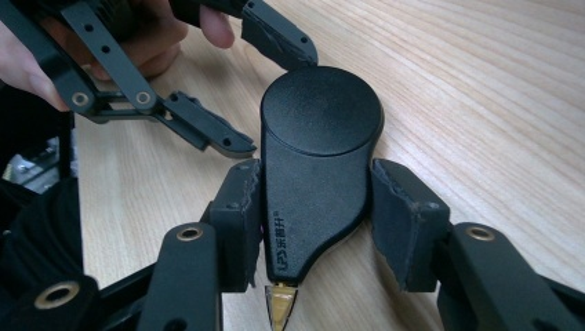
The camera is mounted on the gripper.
Input: Of the two, the point at x=413, y=297 and the point at x=465, y=101, which is closest to the camera? Tell me briefly.
Output: Pretty sure it's the point at x=413, y=297.
Input: What's the distance to the point at x=315, y=218 from the camera position, in millimeters? No need to be exact. Tell me briefly.
Output: That's 83 millimeters.
Input: the point at x=548, y=193 vs the point at x=177, y=276, which is further away
Tell me briefly.
Output: The point at x=548, y=193 is farther.
